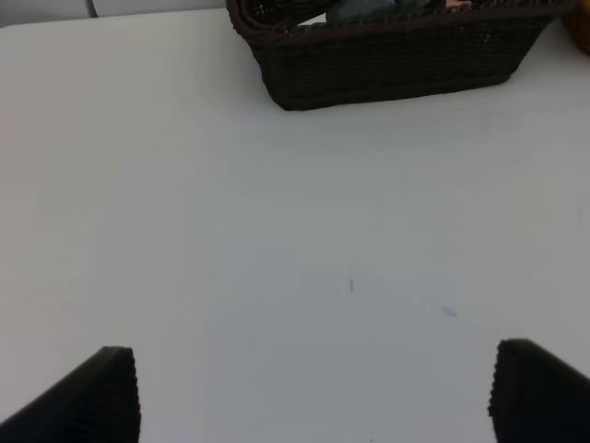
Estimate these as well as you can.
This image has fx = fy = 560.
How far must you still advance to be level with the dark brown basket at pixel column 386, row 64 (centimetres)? Something like 36.8cm.
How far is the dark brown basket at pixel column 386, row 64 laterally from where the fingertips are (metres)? About 0.069m to the right.
